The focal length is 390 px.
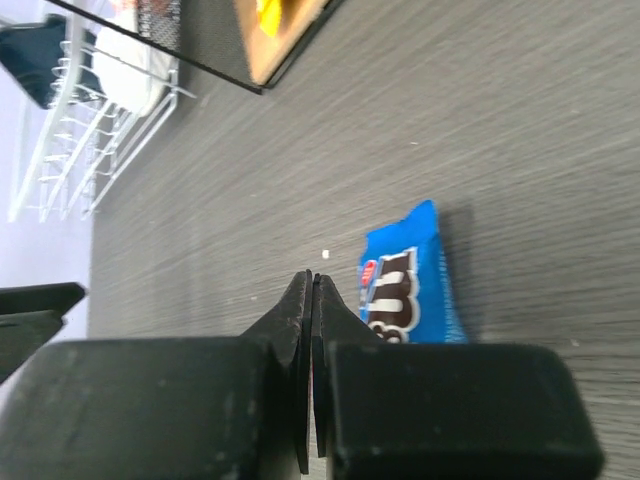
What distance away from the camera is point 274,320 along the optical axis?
0.097m

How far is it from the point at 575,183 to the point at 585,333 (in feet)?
0.175

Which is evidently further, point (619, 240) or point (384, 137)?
point (384, 137)

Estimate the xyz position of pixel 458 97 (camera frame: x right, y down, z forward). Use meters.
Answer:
(0.063, -0.066, 0.180)

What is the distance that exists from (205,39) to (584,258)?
0.396m

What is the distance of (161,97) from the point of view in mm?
403

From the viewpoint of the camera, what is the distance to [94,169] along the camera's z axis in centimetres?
69.5

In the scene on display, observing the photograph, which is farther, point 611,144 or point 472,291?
point 472,291

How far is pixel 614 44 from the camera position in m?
0.136

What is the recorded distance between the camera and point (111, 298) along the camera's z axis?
0.552 meters

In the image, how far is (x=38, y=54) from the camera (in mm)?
556

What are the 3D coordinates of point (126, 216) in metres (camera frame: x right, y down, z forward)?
(-0.269, -0.032, 0.538)

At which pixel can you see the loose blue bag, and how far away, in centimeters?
(410, 290), 15.9 centimeters

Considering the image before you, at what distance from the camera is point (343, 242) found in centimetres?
22.5

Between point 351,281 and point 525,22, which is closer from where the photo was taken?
point 525,22

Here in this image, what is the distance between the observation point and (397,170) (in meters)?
0.201

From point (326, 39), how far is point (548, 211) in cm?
18.1

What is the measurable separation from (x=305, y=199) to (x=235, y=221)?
3.45 inches
